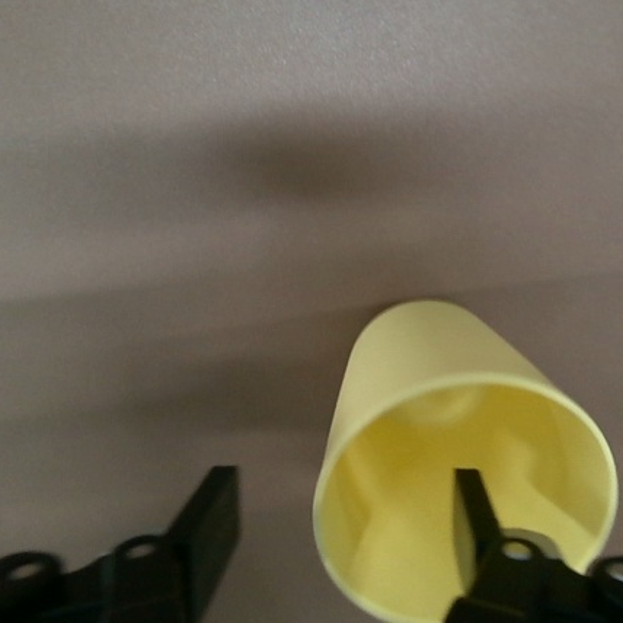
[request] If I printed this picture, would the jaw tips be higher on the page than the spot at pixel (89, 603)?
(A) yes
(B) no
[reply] (A) yes
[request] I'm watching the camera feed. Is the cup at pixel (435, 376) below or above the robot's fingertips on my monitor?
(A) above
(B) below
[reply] (A) above
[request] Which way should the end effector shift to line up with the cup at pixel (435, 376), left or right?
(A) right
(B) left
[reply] (A) right
